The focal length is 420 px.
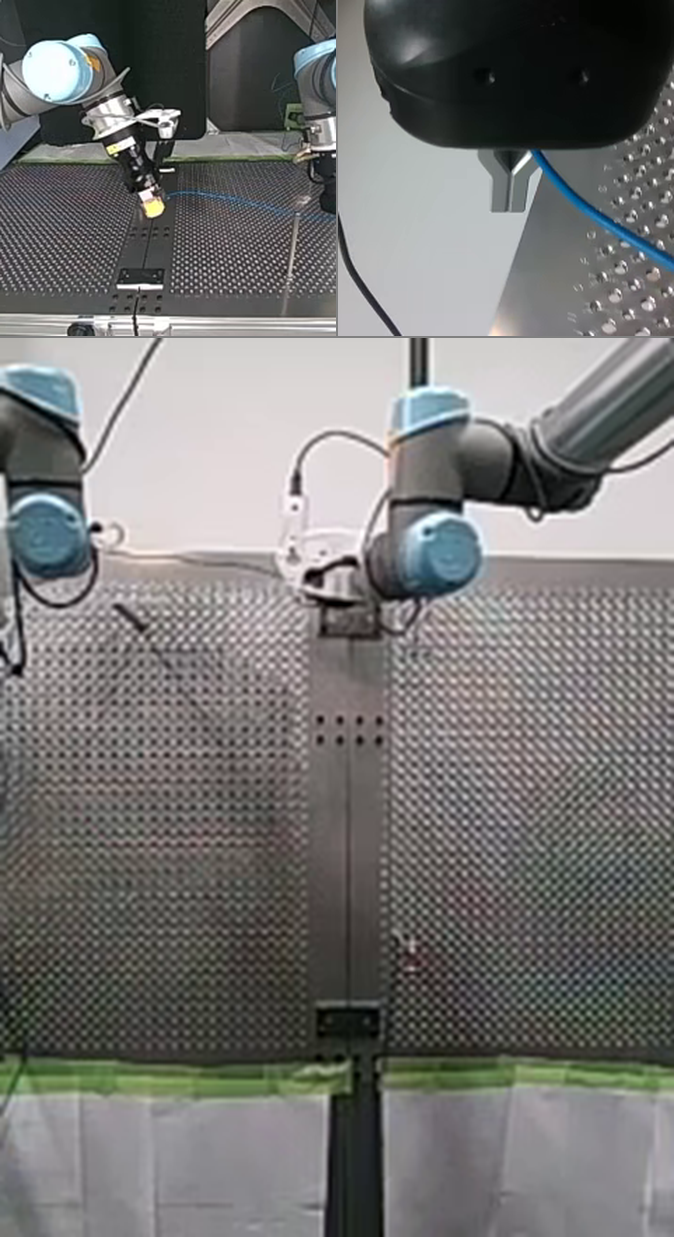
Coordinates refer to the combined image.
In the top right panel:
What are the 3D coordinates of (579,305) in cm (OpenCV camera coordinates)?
(4.8, 9.0, 27.8)

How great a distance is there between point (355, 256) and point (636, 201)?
0.22m

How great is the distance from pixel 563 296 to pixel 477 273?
0.06m

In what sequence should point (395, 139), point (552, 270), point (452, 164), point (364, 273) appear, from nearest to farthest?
point (552, 270) < point (364, 273) < point (452, 164) < point (395, 139)

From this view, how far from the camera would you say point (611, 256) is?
294 mm

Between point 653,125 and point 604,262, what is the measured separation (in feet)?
0.41

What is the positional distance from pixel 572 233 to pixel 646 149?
91 millimetres

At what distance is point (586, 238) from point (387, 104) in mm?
257

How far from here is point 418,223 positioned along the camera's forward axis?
0.34m

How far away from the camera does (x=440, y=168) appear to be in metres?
0.38

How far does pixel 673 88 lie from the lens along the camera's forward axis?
368 mm

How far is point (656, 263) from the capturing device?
285mm

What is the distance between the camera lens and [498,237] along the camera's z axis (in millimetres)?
322

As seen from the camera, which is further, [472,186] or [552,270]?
[472,186]

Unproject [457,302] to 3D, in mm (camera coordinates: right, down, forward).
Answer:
(-34, 96, 297)

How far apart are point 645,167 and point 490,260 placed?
13.7 centimetres

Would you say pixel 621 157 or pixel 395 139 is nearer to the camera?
pixel 621 157

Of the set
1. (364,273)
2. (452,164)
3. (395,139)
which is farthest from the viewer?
(395,139)

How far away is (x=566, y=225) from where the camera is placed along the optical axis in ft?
1.03

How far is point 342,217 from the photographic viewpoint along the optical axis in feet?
1.21

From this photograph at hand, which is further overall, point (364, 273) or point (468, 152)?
point (468, 152)

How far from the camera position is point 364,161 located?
0.40 metres

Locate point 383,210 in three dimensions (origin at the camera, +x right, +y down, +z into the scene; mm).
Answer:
(-106, 37, 362)
